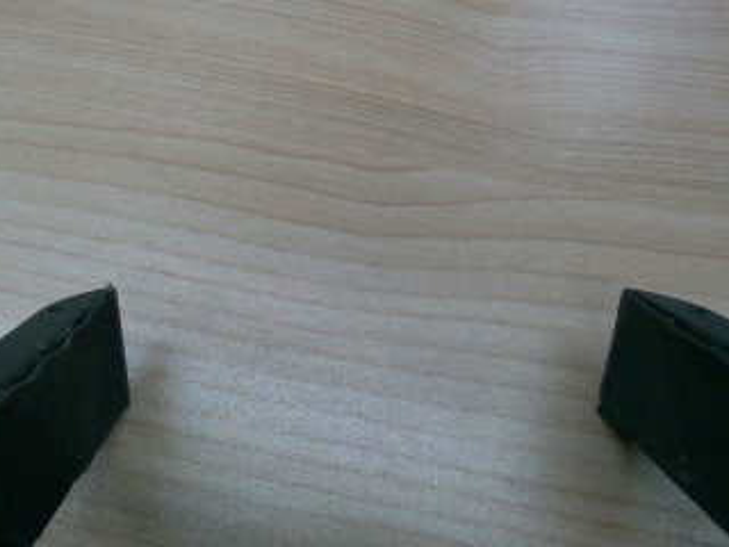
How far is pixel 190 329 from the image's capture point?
100mm

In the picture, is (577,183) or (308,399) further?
(577,183)

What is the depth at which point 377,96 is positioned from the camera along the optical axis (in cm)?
13.3

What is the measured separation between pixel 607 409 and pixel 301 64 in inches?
4.42

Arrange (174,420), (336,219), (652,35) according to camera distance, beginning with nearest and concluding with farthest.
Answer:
(174,420) < (336,219) < (652,35)

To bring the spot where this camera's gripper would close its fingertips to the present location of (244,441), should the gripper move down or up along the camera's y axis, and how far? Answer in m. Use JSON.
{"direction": "down", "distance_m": 0.025}

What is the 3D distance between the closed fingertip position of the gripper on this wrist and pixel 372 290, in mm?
7

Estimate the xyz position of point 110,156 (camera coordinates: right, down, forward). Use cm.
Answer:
(-6.4, -2.9, 11.8)

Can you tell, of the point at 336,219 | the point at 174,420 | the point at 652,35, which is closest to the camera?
the point at 174,420

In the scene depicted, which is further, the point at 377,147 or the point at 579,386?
the point at 377,147

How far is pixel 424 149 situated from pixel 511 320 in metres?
0.048

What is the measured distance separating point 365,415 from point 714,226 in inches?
3.67

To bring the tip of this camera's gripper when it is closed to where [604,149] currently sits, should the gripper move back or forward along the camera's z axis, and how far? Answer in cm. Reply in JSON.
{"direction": "forward", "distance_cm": 1.8}

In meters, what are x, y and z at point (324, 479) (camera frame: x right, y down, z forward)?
(-0.007, 0.038, 0.090)

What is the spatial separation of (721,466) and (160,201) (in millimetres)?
113

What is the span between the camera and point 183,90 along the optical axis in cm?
13.0

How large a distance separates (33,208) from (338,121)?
3.06 inches

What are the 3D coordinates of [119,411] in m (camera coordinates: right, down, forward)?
(-0.046, 0.026, 0.090)

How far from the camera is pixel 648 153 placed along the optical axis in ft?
0.430

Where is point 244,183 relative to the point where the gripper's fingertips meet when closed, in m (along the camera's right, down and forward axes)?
(-0.027, -0.028, 0.005)

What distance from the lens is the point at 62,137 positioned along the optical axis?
120mm

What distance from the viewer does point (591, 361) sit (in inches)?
4.12

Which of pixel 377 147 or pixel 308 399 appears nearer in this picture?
pixel 308 399

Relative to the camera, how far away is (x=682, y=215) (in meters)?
0.123

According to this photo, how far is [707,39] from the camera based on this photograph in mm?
153

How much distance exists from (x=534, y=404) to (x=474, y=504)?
0.074 feet

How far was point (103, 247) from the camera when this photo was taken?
10.7 cm
